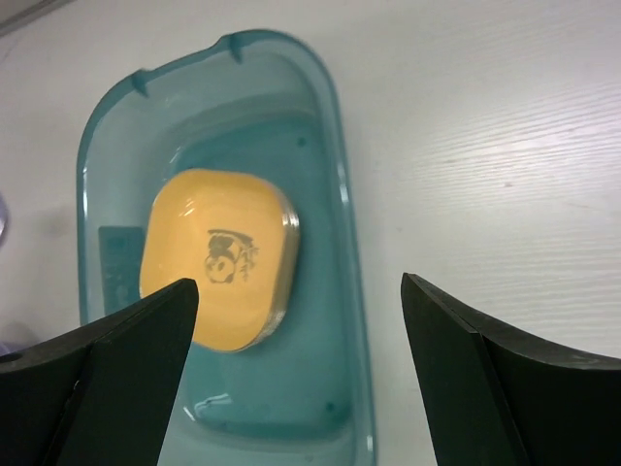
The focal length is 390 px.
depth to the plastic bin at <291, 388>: 33.8 cm
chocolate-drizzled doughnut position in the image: No chocolate-drizzled doughnut visible
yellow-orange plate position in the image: <213, 257>
